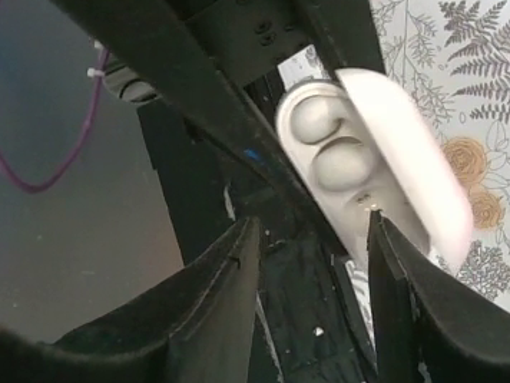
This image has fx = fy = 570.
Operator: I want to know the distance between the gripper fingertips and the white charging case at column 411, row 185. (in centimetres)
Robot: 2.8
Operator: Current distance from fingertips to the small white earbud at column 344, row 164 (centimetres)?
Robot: 2.1
